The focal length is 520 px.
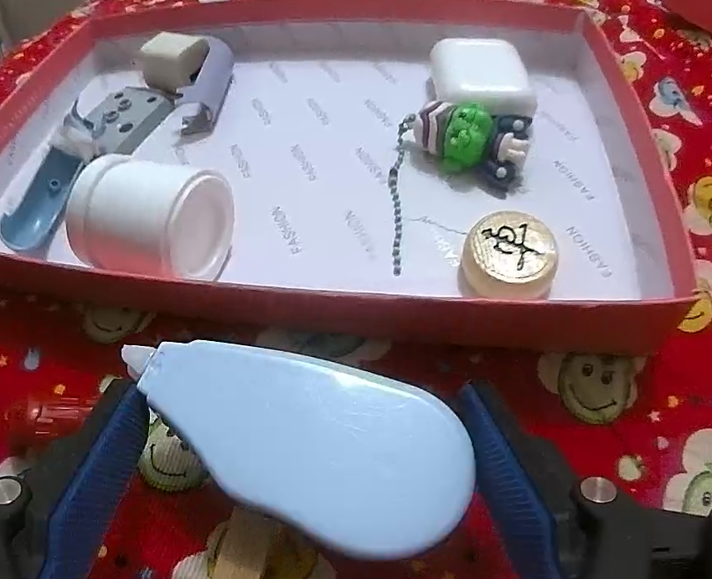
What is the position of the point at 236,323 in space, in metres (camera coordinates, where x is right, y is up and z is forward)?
(-0.037, -0.011, 0.159)

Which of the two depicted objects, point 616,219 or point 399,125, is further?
point 399,125

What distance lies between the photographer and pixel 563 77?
0.229 meters

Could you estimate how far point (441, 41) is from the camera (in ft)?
0.712

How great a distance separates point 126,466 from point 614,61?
22.7 centimetres

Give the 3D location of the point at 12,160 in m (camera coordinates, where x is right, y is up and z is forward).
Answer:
(-0.168, 0.062, 0.207)

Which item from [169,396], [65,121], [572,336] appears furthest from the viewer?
[65,121]

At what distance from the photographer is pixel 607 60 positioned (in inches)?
7.61

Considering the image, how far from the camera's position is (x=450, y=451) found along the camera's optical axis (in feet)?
0.338

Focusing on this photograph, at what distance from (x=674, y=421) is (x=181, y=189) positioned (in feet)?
0.536

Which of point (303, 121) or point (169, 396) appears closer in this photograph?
point (169, 396)

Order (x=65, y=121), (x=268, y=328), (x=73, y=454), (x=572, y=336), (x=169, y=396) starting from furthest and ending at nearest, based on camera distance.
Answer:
(x=65, y=121) → (x=268, y=328) → (x=572, y=336) → (x=169, y=396) → (x=73, y=454)

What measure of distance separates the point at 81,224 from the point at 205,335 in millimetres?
53

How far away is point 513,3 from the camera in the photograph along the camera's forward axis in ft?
0.713

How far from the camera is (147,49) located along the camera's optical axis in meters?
0.222

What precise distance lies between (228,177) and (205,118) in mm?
38

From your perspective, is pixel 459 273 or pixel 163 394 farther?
pixel 459 273

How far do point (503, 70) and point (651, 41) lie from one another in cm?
17.8

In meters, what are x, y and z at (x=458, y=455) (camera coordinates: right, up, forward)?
(0.022, -0.035, 0.103)

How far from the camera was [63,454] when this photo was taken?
0.081m

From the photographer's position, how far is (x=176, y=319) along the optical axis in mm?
161

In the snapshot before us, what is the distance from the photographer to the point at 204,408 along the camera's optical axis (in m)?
0.105
